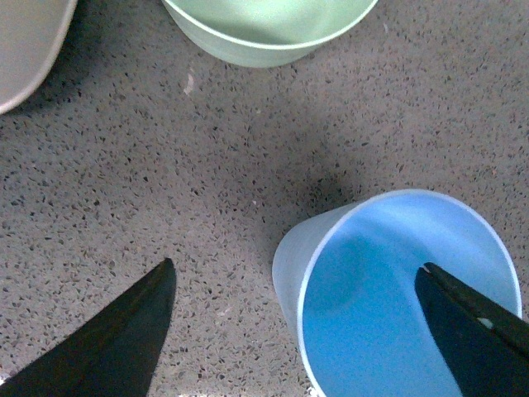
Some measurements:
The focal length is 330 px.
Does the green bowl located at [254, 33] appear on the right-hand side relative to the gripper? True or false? False.
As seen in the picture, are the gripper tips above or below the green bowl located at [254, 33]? Below.
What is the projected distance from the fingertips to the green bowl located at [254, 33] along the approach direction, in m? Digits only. 0.128
